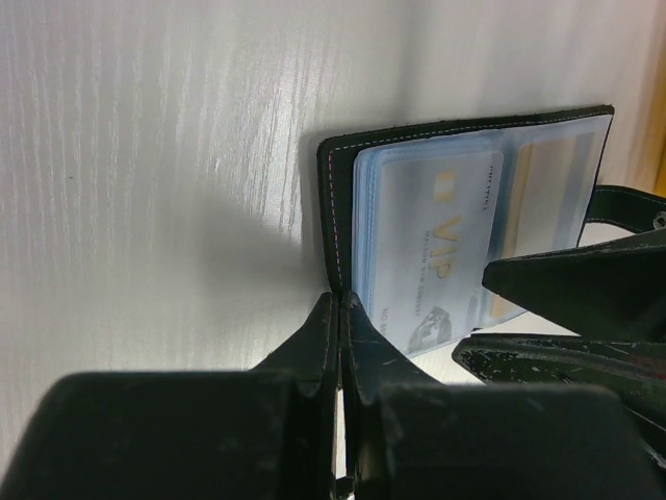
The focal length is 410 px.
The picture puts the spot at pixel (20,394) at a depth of five inches.
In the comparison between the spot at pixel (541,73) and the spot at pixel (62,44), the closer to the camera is the spot at pixel (62,44).
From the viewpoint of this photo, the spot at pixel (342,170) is five inches away.
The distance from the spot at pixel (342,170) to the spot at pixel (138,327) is three inches.
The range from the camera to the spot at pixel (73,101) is four inches.
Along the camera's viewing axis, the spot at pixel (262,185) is five inches out.
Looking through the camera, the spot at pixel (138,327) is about five inches away.
